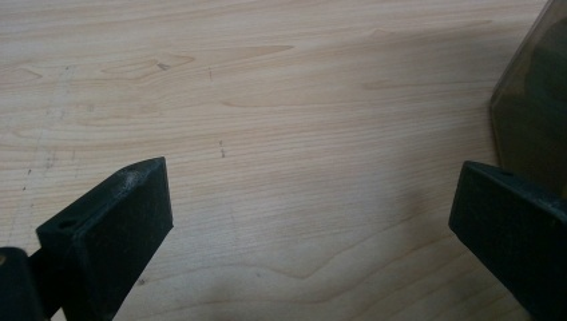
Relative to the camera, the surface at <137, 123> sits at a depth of 167 millimeters.
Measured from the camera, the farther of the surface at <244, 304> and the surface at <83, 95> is the surface at <83, 95>.
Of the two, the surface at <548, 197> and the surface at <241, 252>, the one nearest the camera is the surface at <548, 197>.
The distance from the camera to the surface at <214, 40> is 217 millimeters.
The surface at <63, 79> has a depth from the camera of 188 millimeters.
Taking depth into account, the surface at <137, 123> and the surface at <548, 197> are 180 millimeters apart.
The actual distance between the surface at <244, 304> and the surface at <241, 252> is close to 21 millimeters.
